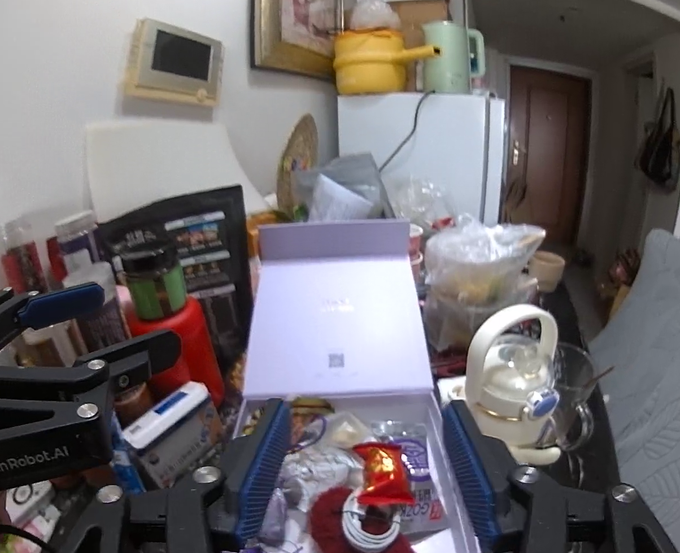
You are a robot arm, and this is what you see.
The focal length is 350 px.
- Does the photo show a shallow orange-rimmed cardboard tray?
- no
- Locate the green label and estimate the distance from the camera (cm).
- (154, 284), 34.5 cm
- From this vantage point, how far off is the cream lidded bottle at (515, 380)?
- about 24.7 cm
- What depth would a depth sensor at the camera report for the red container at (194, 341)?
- about 38.8 cm
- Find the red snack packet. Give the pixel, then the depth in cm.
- (386, 474), 25.5 cm
